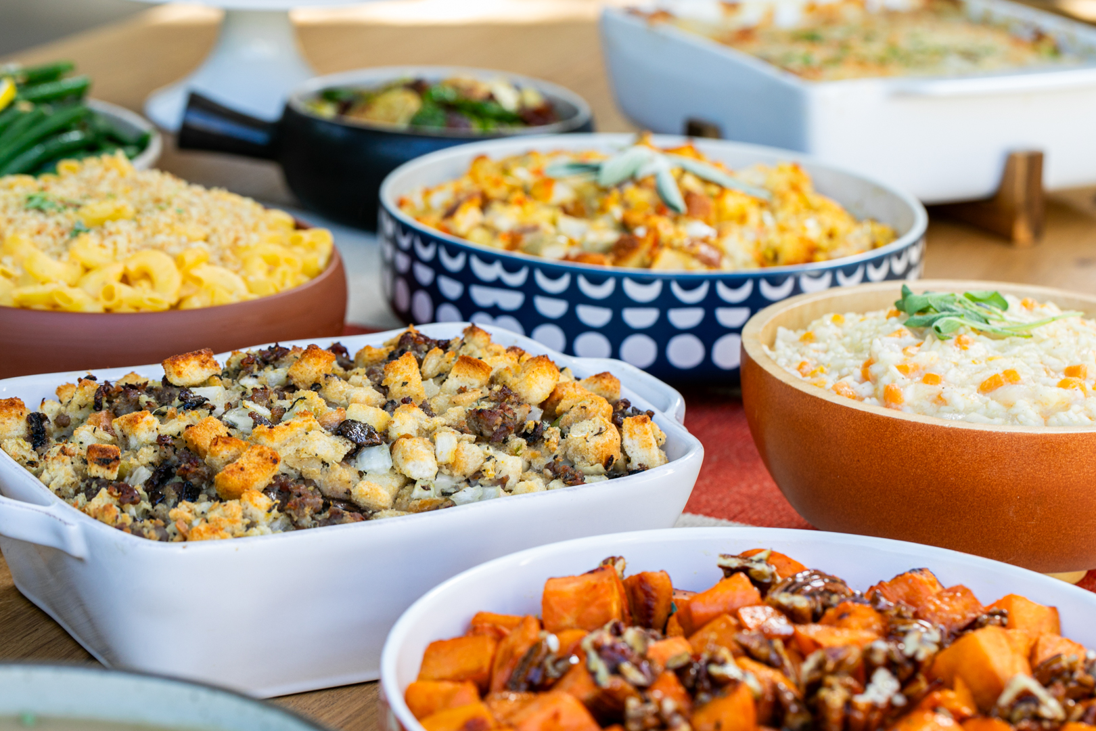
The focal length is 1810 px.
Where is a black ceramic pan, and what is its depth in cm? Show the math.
Position in the image: (346, 145)
Edge pixels: (182, 148), (590, 115)
Apparent size = sqrt((590 - 182)^2 + (148 - 115)^2) = 409 px
Actual size: about 25.5 cm
Distance from the camera = focal length * actual size / apparent size = 1810 * 25.5 / 409 = 112.8 cm
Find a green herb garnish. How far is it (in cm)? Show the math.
Position in the image: (967, 313)
Edge pixels: (894, 306), (1078, 315)
Apparent size = sqrt((1078 - 894)^2 + (315 - 306)^2) = 184 px
Actual size: about 7.9 cm
Distance from the camera = focal length * actual size / apparent size = 1810 * 7.9 / 184 = 77.7 cm
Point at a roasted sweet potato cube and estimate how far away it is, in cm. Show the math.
Position in the image: (981, 665)
Edge pixels: (931, 667), (1027, 661)
Apparent size = sqrt((1027 - 931)^2 + (667 - 661)^2) = 96 px
Actual size: about 3.2 cm
Distance from the camera = focal length * actual size / apparent size = 1810 * 3.2 / 96 = 60.3 cm
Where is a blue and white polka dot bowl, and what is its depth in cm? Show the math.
Position in the image: (624, 296)
Edge pixels: (387, 270), (917, 270)
Apparent size = 917 - 387 = 530 px
Actual size: about 26.3 cm
Distance from the camera = focal length * actual size / apparent size = 1810 * 26.3 / 530 = 89.8 cm
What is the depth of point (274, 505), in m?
0.663
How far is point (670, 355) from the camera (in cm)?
89.3
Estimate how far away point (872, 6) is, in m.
1.480
